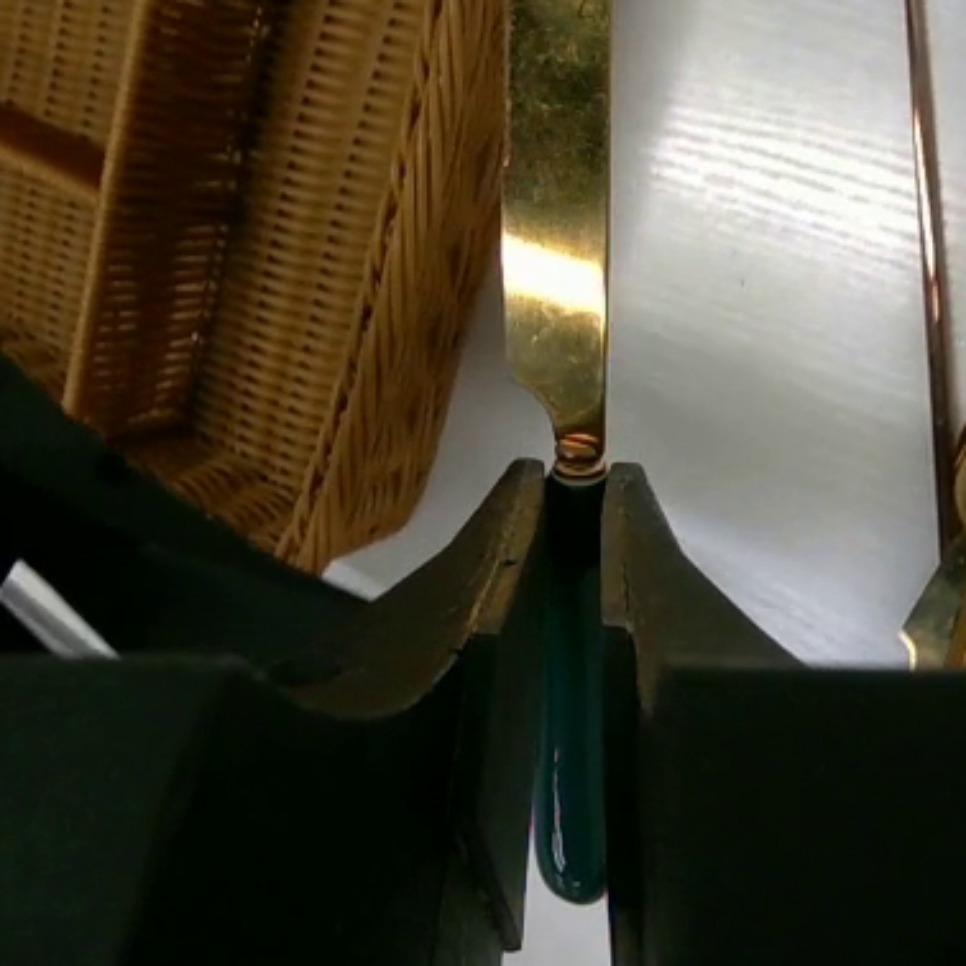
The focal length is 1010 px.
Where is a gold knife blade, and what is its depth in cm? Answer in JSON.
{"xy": [558, 164], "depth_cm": 13.0}
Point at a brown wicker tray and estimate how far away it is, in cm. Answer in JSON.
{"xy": [177, 144], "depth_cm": 34.3}
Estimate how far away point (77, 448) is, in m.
0.20
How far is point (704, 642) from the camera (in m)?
0.08
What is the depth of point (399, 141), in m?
0.27
